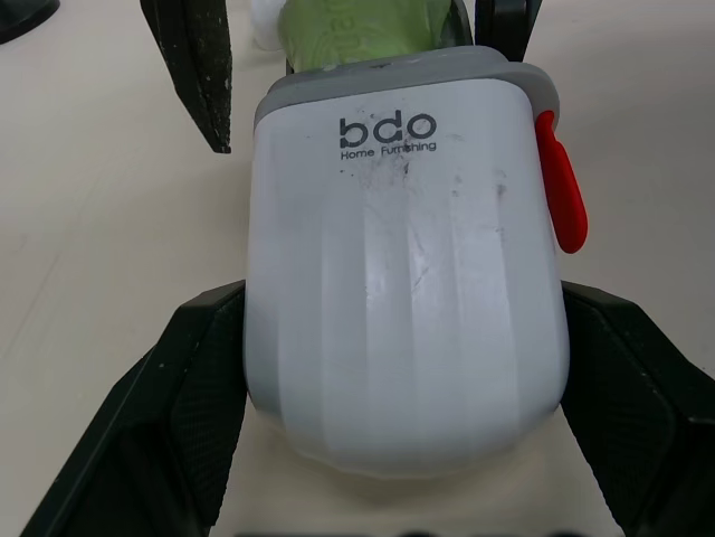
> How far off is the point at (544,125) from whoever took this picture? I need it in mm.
99 millimeters.
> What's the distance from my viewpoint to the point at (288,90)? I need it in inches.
3.9 inches.
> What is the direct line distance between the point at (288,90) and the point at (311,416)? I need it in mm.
69 millimeters.
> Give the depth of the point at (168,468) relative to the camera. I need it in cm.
6.1 centimeters.
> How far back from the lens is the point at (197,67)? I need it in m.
0.106 meters.
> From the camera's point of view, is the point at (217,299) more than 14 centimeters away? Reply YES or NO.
NO.
